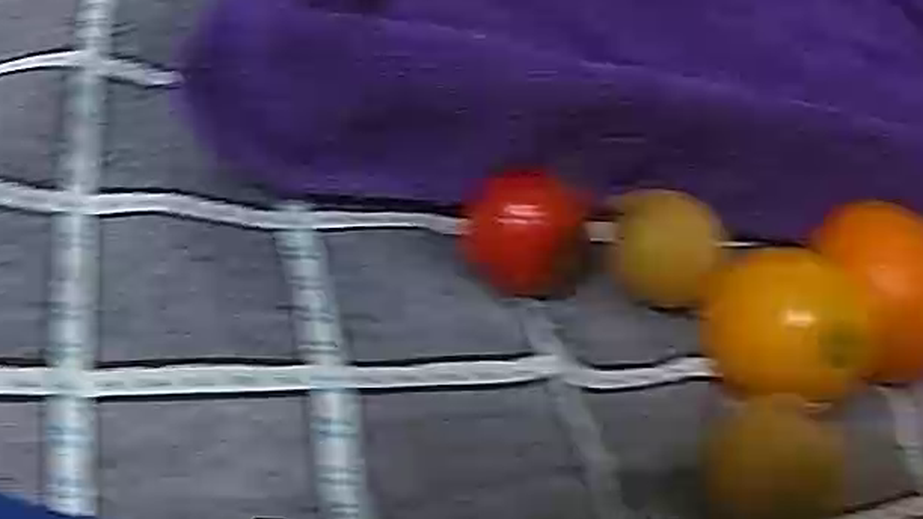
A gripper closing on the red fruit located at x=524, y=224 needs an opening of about 2.3 cm.
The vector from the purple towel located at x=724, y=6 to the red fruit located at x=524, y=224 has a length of 15.0 cm.
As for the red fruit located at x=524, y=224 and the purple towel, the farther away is the purple towel.
